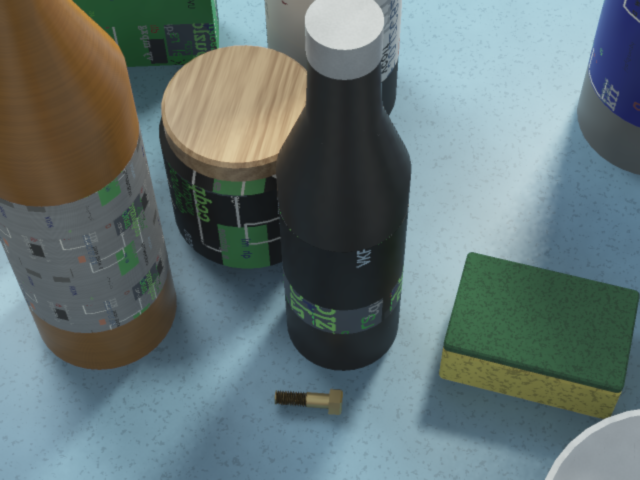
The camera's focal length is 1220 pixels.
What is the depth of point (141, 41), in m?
0.74
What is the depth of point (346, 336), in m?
0.61
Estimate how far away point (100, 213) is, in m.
0.53
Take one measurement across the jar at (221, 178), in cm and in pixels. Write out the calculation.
Physical size ≈ 11.8 cm
Edges: (209, 259), (242, 45)
Apparent size = √((242 - 209)² + (259 - 45)²) = 217 px
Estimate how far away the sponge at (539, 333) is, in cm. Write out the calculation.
Physical size ≈ 8.9 cm
Edges: (452, 312), (628, 356)
Apparent size = √((628 - 452)² + (356 - 312)²) = 181 px
Distance from the camera = focal length · physical size / apparent size = 1220 · 8.9 / 181 = 60.0 cm
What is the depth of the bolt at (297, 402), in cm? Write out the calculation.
Physical size ≈ 3.4 cm
Edges: (274, 402), (341, 402)
Apparent size = 341 - 274 = 67 px
Distance from the camera = focal length · physical size / apparent size = 1220 · 3.4 / 67 = 61.9 cm
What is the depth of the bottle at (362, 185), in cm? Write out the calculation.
Physical size ≈ 5.7 cm
Edges: (277, 185), (409, 185)
Apparent size = 409 - 277 = 132 px
Distance from the camera = focal length · physical size / apparent size = 1220 · 5.7 / 132 = 52.7 cm
